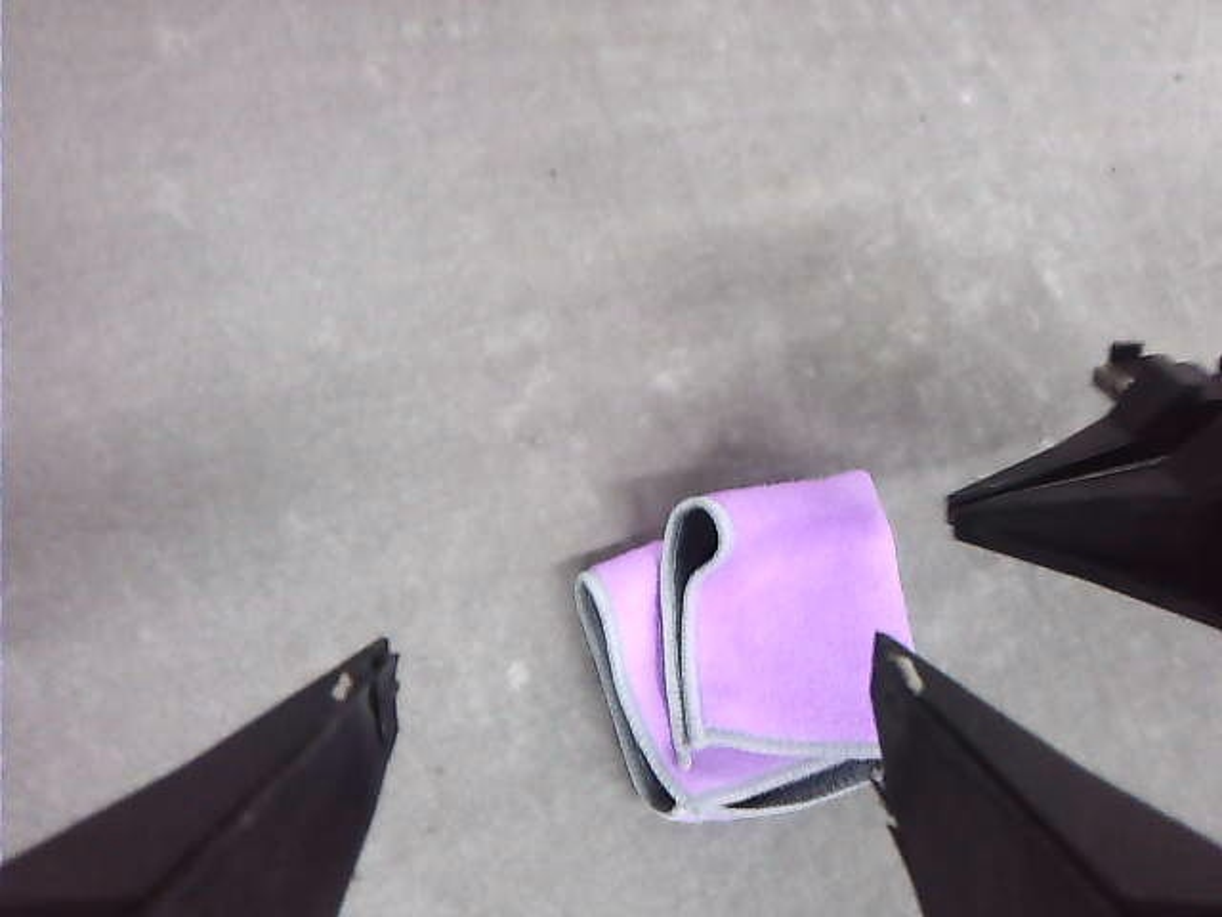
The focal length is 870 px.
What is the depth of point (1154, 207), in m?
0.543
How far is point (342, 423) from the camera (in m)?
0.346
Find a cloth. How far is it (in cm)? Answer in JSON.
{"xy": [732, 629], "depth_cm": 35.3}
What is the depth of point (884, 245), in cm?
46.3
